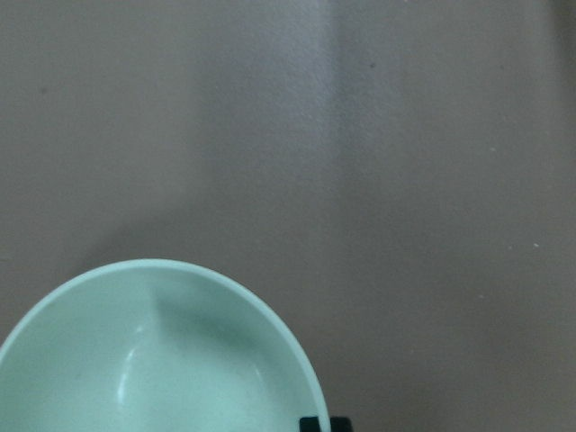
- Estimate how far from the lens the spot at (327,328) is. Measure in centimeters. Number only.
= 20.8
- Tell me how far into the scene the spot at (349,31) sits, measured from the camera. Measure in centimeters. Number only.
= 23.2
- From this vantage point, how far off is the spot at (422,414)? Measure in centimeters. Number only.
= 20.0
- please estimate depth for the spot at (249,175)
Measure in centimeters. Number only.
= 22.2
- Find the distance between the spot at (135,198) and the camera. Measure in centimeters. Number only.
= 22.2
- distance camera the spot at (10,316)
Measure in centimeters. Number only.
= 21.6
- How far off is the spot at (535,88) from whoever took this picture? Measure in centimeters. Number only.
= 22.2
